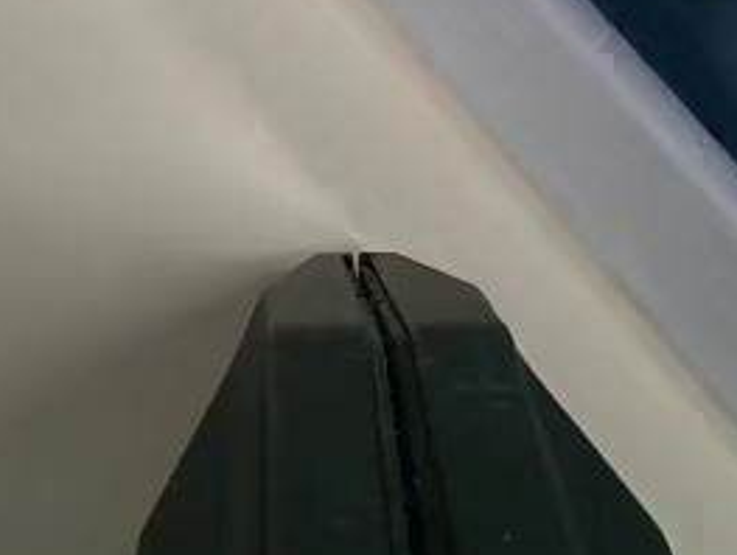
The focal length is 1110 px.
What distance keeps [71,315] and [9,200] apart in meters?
0.012

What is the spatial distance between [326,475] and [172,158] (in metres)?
0.049

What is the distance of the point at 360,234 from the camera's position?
10.8 cm

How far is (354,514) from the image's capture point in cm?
6.3

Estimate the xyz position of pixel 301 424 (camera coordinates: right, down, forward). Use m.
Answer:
(-0.004, 0.009, 0.068)

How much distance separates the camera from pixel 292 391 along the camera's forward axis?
0.070 m

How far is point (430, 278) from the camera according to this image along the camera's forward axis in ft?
0.296

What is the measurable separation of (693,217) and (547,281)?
0.015m

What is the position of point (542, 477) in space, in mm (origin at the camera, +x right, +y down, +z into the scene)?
(10, 12, 68)

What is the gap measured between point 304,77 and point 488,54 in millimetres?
19

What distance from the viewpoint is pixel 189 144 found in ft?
0.349

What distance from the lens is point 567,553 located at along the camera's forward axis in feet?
0.210

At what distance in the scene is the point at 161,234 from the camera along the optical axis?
0.331 ft

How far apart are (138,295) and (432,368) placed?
35 millimetres

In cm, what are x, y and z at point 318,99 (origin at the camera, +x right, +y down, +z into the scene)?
(-0.5, -1.9, 11.5)

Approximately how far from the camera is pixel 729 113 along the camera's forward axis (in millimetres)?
107

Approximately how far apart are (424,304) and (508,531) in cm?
2.3

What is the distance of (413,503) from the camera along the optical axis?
6.6 cm
